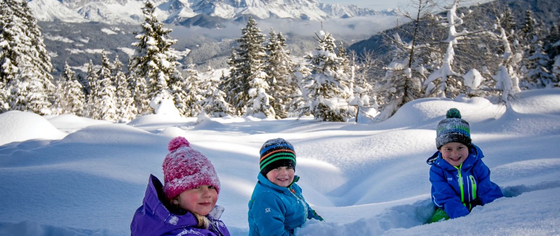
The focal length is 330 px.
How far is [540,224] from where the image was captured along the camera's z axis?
1554 millimetres

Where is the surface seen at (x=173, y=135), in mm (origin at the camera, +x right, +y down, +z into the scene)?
(-2510, 406, 8159)

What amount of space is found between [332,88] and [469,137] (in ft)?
51.9

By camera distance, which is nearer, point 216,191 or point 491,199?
point 216,191

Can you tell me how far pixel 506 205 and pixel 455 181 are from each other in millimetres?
850

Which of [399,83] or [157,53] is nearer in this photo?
[399,83]

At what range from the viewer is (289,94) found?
1289 inches

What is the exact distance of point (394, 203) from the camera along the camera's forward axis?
3943mm

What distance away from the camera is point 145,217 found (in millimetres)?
1981

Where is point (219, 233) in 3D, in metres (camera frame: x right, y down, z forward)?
(-0.39, 0.76, 2.24)

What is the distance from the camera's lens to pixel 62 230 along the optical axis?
2903 mm

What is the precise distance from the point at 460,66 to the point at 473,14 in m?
2.32

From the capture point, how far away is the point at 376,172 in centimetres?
752

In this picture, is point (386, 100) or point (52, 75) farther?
point (52, 75)

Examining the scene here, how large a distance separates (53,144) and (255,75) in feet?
68.4

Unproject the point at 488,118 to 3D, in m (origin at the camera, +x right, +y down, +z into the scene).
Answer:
(6.51, 0.01, 9.93)

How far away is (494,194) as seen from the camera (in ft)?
10.6

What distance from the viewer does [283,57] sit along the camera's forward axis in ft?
105

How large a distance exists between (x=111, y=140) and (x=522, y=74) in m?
24.3

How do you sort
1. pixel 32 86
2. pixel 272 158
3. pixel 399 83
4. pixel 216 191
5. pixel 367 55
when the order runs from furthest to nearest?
pixel 32 86 > pixel 367 55 > pixel 399 83 > pixel 272 158 > pixel 216 191

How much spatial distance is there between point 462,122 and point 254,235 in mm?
2426

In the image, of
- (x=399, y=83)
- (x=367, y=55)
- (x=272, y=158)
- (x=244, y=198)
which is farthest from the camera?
(x=367, y=55)

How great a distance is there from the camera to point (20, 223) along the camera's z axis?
2.80 m
